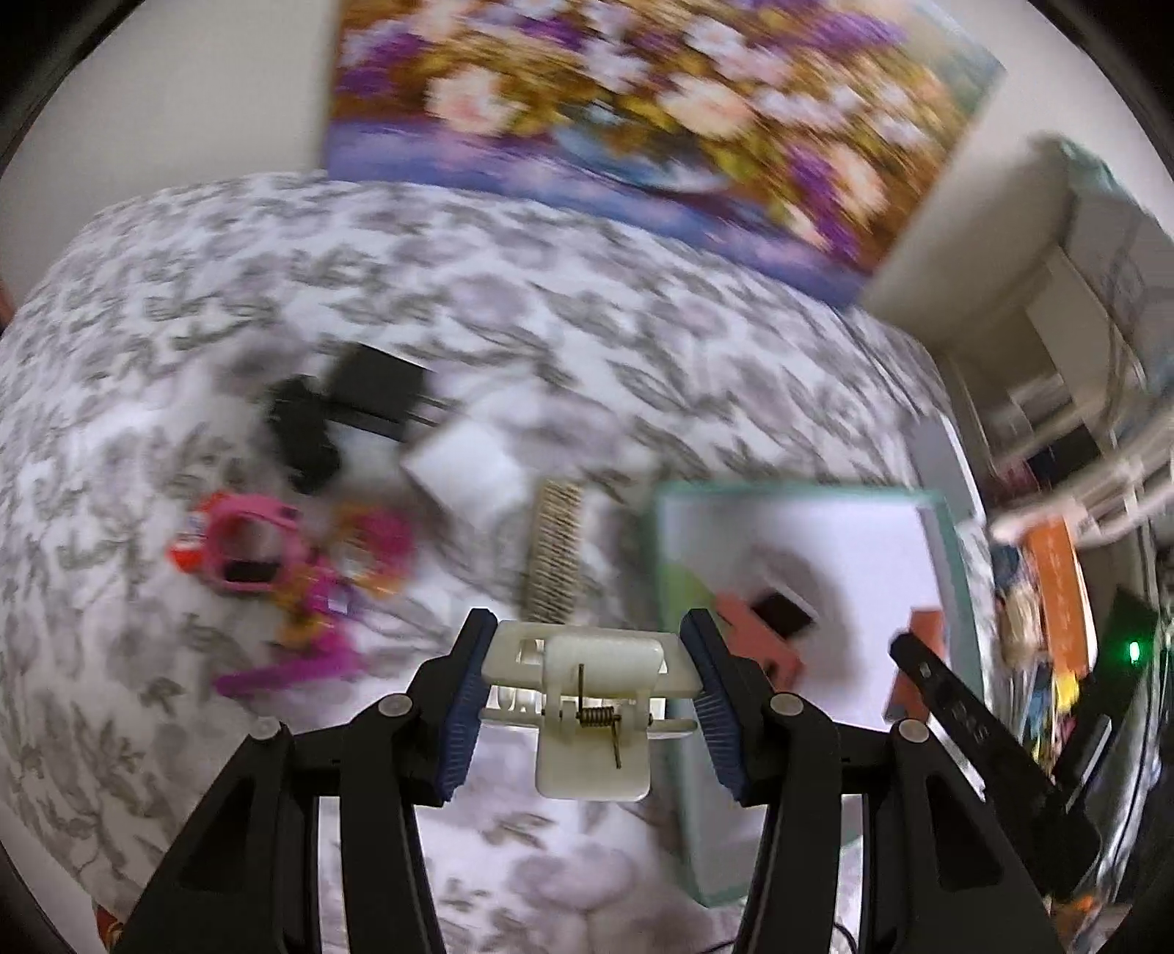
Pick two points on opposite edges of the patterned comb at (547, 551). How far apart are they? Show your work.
Real span ≈ 2.7 cm
Edge pixels: (528, 549), (580, 556)
Span in pixels = √((580 - 528)² + (556 - 549)²) = 52 px
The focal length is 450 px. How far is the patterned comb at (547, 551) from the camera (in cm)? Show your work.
Distance from the camera = focal length · real span / span in pixels = 450 · 2.7 / 52 = 23.4 cm
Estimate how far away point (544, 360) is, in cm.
28.3
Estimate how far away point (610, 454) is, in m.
0.27
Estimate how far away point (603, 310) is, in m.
0.31
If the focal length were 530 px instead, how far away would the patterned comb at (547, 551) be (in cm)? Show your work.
Distance from the camera = focal length · real span / span in pixels = 530 · 2.7 / 52 = 27.5 cm
